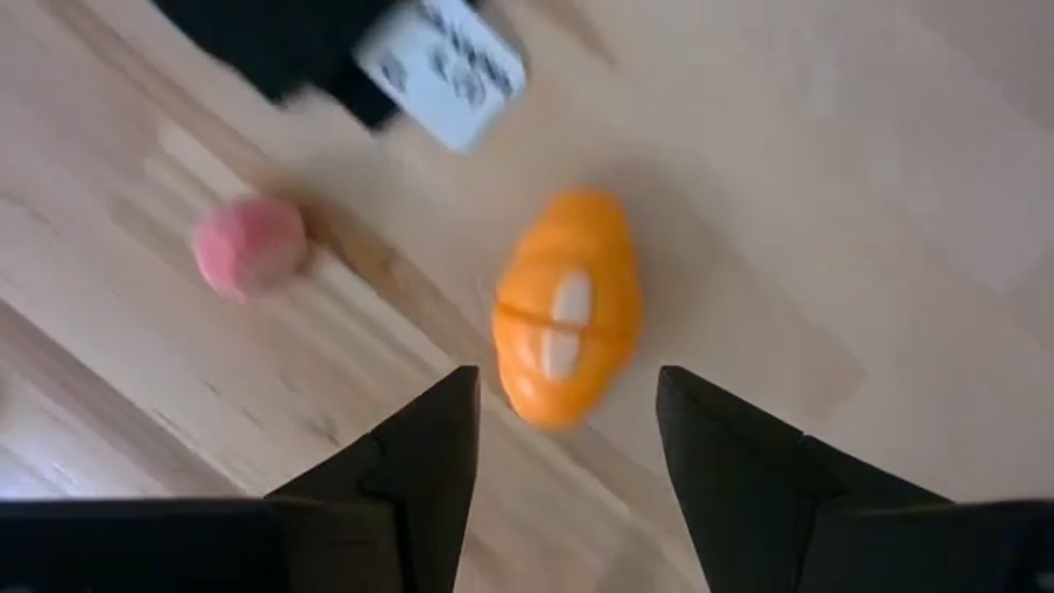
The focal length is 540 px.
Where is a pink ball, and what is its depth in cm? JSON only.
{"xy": [251, 238], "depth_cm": 15.1}
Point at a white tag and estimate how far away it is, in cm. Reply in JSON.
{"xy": [433, 56], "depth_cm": 16.3}
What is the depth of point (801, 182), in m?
0.174
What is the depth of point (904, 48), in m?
0.168
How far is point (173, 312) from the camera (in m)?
0.185
